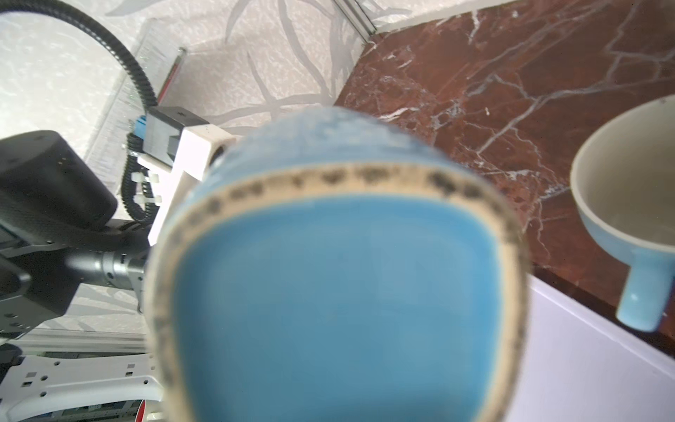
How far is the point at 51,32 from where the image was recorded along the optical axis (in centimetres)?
41.0

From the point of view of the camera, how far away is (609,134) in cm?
14.5

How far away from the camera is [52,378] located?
0.313 meters

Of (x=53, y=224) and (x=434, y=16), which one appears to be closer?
(x=53, y=224)

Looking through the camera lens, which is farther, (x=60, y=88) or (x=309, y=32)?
(x=309, y=32)

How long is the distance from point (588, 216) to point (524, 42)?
11.40 inches

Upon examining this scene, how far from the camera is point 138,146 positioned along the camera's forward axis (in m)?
0.161

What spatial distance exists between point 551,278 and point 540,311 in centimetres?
3.0

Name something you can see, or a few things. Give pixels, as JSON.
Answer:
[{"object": "light blue mug", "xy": [621, 204]}]

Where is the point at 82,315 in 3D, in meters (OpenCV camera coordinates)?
(-0.628, 0.246, 0.603)

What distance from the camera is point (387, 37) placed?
54.8 cm

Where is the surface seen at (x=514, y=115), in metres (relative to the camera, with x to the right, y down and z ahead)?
(0.224, -0.110, 0.286)

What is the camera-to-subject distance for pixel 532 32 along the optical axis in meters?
0.303

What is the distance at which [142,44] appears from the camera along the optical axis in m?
0.449

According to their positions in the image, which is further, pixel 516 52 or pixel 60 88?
pixel 60 88

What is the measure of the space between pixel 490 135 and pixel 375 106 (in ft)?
0.822

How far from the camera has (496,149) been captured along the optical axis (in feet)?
0.948

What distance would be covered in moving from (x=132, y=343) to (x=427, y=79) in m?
0.963
